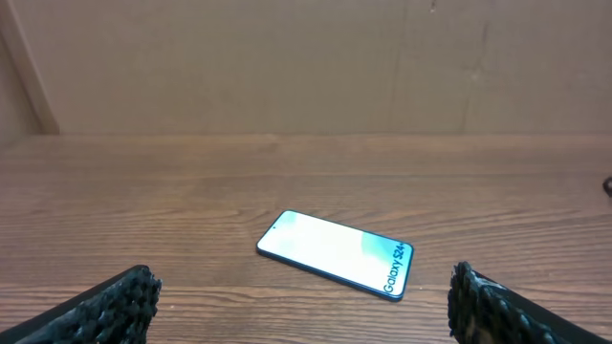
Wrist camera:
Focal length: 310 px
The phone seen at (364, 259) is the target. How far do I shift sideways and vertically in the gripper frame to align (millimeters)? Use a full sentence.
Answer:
To line the gripper up with the phone seen at (364, 259) in its own frame, it should move 59 mm to the right and 146 mm down.
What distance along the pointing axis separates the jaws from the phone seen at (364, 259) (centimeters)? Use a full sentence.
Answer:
To be level with the phone seen at (364, 259), the gripper must still advance 17.4 cm.
